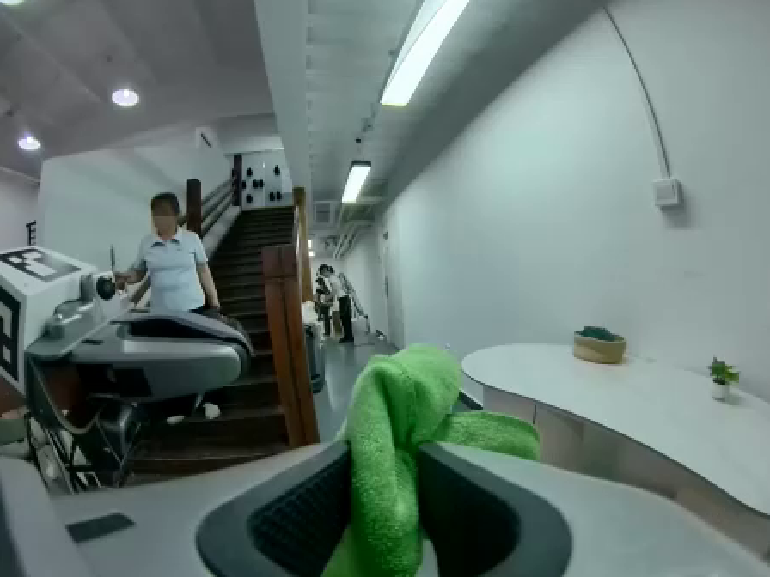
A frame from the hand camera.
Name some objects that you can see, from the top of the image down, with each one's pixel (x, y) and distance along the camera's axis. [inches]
fluorescent ceiling light: [360, 170]; 99.8 in
small potted plant: [592, 344]; 31.7 in

